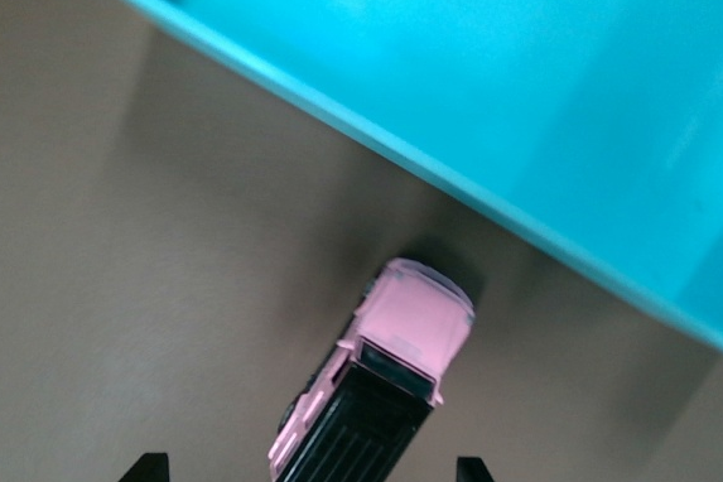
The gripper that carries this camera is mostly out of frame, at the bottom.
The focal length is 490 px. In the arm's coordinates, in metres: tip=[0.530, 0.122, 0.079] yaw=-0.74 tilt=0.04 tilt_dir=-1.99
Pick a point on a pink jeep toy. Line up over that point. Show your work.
Pink jeep toy: pixel (371, 393)
Spot straight below the gripper: (318, 451)
Offset right in the picture ~ 0.019 m
Offset up in the picture ~ 0.021 m
Picture right, in the arm's axes = (cos(yaw), sin(yaw)) = (cos(-0.74), sin(-0.74)) = (0.738, -0.674)
Picture up, in the arm's axes = (-sin(yaw), cos(yaw)) = (0.674, 0.738)
Move = offset right * picture right + offset up * picture up = 0.019 * (0.738, -0.674) + 0.021 * (0.674, 0.738) = (0.028, 0.003) m
Target = tip + move = (0.530, 0.122) + (0.028, 0.003) = (0.558, 0.125) m
Length of the move = sqrt(0.028**2 + 0.003**2) = 0.028 m
Lined up before moving (within 0.02 m)? 0.028 >= 0.02, so no
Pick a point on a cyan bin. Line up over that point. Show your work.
Cyan bin: pixel (548, 97)
Spot straight below the gripper: (318, 451)
Offset right in the picture ~ 0.101 m
Offset up in the picture ~ 0.133 m
Picture right, in the arm's axes = (cos(yaw), sin(yaw)) = (cos(-0.74), sin(-0.74)) = (0.738, -0.674)
Picture up, in the arm's axes = (-sin(yaw), cos(yaw)) = (0.674, 0.738)
Move = offset right * picture right + offset up * picture up = 0.101 * (0.738, -0.674) + 0.133 * (0.674, 0.738) = (0.164, 0.030) m
Target = tip + move = (0.530, 0.122) + (0.164, 0.030) = (0.694, 0.152) m
Length of the move = sqrt(0.164**2 + 0.030**2) = 0.167 m
Lined up before moving (within 0.02 m)? 0.167 >= 0.02, so no
